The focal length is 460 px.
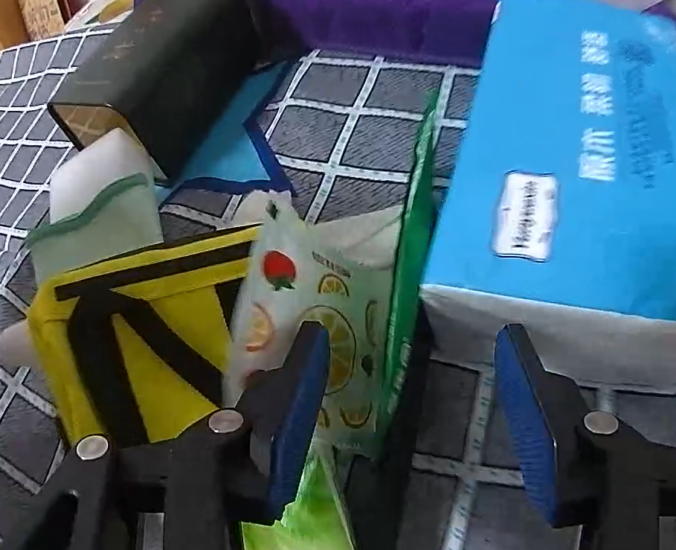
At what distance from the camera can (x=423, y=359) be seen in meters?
0.157

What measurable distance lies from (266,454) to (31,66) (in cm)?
48.4

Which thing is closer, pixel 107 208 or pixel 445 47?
pixel 107 208

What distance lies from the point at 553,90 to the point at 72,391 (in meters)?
0.185

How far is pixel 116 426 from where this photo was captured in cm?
13.1

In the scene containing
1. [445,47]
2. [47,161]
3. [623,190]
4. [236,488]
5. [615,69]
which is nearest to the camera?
[236,488]

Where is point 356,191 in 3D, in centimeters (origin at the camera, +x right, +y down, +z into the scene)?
(0.8, -3.7, 20.3)

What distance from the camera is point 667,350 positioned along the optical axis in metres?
0.103

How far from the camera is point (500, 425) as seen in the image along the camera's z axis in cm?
14.0

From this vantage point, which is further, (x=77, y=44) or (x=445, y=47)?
(x=77, y=44)

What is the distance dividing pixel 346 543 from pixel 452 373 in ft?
0.228

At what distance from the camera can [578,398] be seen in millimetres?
79

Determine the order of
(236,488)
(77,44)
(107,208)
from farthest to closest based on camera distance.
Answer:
(77,44) > (107,208) > (236,488)

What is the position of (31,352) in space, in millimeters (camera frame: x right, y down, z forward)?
(-124, 34, 152)

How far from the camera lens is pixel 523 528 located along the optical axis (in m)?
0.124

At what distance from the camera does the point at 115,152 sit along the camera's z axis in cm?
18.7

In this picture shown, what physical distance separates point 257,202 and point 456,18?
137mm

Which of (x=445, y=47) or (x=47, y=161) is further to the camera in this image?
(x=47, y=161)

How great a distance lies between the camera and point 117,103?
18.7cm

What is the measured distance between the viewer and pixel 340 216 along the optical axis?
7.82 inches

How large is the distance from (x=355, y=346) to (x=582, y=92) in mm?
109

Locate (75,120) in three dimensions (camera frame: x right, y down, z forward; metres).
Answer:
(-0.148, -0.077, 0.212)

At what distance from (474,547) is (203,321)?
0.372 ft
